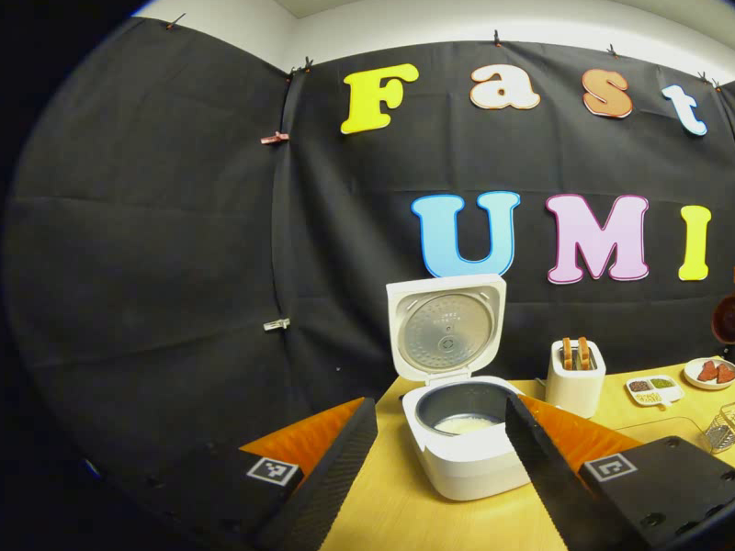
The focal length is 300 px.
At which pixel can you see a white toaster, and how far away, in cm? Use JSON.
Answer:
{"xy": [575, 383], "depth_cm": 47.2}

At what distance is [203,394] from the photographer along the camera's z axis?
685mm

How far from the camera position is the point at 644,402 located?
15.93 inches

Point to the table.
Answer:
(431,519)

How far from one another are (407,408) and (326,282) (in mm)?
605

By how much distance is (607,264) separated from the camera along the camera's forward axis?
65.9cm

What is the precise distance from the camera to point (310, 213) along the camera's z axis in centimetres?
99.7

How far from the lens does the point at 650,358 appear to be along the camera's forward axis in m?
0.57

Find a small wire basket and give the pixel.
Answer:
(729, 427)

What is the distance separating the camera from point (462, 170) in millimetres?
816

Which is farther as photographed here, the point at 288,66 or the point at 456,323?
the point at 288,66

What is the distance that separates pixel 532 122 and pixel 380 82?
22.30 inches

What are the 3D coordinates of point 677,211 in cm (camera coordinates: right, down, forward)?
(93.2, -22.7, 49.7)

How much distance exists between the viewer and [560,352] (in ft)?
1.93

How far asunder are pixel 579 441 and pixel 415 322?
0.49m

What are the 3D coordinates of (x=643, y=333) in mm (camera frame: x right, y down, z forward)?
(833, 223, 590)

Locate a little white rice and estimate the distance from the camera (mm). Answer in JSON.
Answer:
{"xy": [466, 424], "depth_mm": 527}

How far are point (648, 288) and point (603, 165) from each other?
0.47 metres

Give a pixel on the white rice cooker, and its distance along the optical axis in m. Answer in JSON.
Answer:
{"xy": [468, 464], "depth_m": 0.310}

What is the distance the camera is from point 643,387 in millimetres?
464

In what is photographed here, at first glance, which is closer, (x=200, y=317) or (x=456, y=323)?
(x=456, y=323)
